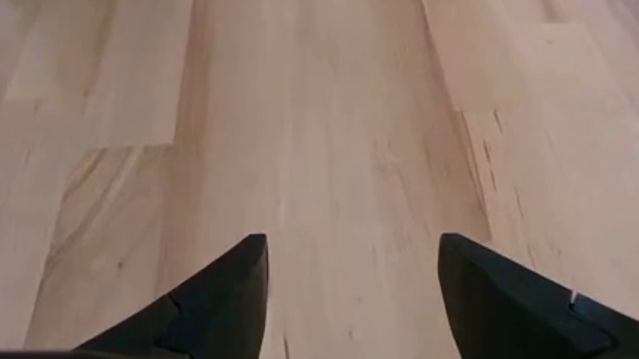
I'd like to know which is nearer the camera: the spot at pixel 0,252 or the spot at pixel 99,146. The spot at pixel 0,252
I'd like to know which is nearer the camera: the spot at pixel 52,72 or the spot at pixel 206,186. The spot at pixel 206,186
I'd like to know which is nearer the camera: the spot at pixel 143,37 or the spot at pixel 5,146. The spot at pixel 5,146
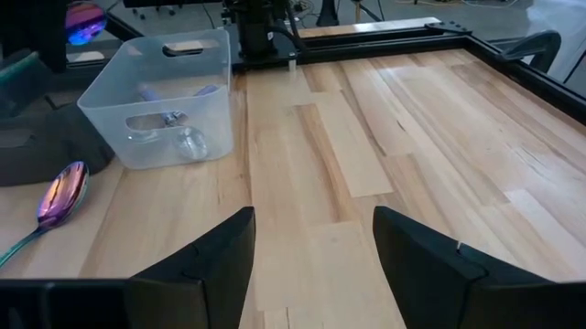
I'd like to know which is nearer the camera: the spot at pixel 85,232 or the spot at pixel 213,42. The spot at pixel 85,232
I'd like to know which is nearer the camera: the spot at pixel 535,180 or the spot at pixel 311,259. The spot at pixel 311,259
